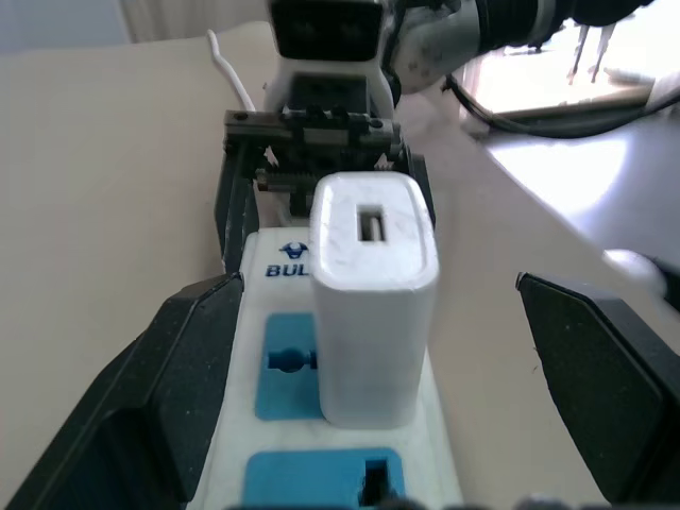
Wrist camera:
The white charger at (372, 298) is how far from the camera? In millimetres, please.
83
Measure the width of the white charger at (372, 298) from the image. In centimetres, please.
2.4
